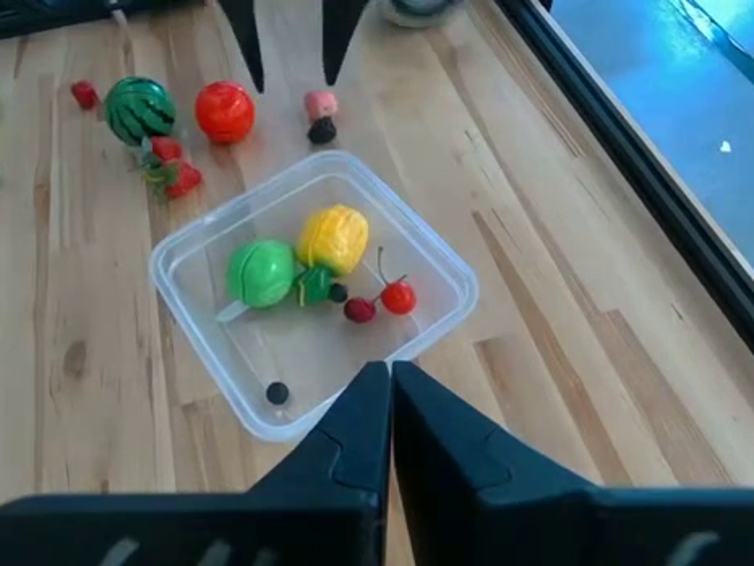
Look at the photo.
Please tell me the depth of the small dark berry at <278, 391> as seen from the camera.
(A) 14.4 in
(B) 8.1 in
(A) 14.4 in
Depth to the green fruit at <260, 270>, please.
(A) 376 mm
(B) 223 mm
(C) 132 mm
(A) 376 mm
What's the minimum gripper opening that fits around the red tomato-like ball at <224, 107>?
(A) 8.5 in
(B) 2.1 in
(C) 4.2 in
(B) 2.1 in
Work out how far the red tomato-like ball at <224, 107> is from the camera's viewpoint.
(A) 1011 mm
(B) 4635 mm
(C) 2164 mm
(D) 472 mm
(D) 472 mm
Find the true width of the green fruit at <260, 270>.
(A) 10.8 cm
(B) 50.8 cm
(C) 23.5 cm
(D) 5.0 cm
(D) 5.0 cm
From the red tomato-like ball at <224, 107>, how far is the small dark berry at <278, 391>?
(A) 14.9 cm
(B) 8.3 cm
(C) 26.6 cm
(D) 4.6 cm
(C) 26.6 cm
